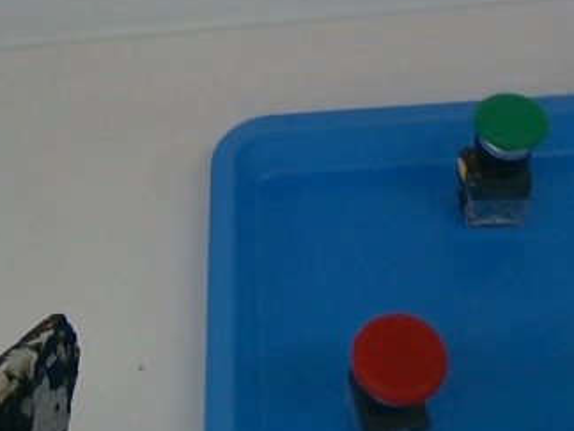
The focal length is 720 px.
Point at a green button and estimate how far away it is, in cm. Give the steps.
Pixel: (512, 123)
Edges: (475, 123), (548, 123)
Size in the image = 548 - 475 = 73 px
Real size ≈ 3.7 cm
Depth = focal length × real size / size in the image = 720 × 3.7 / 73 = 36.5 cm
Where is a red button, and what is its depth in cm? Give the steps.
Pixel: (397, 352)
Edges: (351, 360), (447, 360)
Size in the image = 447 - 351 = 96 px
Real size ≈ 3.7 cm
Depth = focal length × real size / size in the image = 720 × 3.7 / 96 = 27.8 cm
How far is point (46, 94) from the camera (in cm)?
49.9
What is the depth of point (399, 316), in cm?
29.0
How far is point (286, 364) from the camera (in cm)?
35.7
